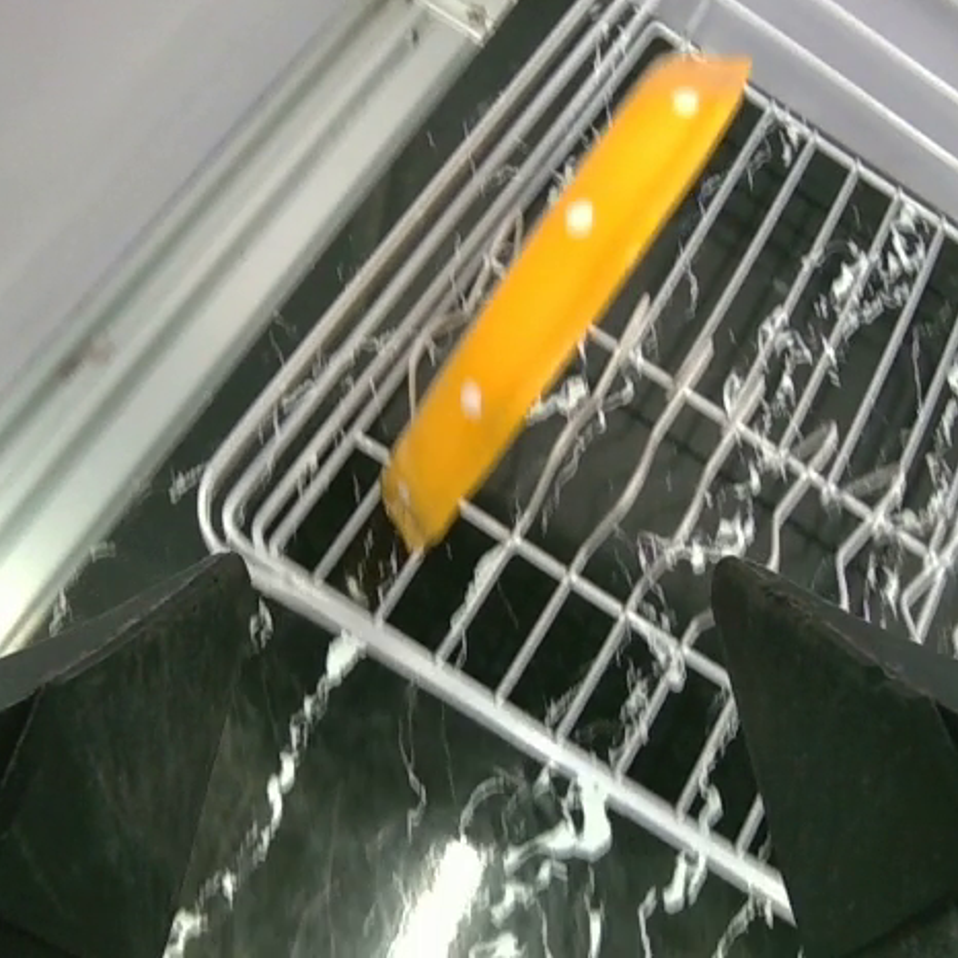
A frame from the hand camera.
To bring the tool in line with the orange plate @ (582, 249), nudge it right.
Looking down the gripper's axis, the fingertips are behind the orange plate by 8.5 cm.
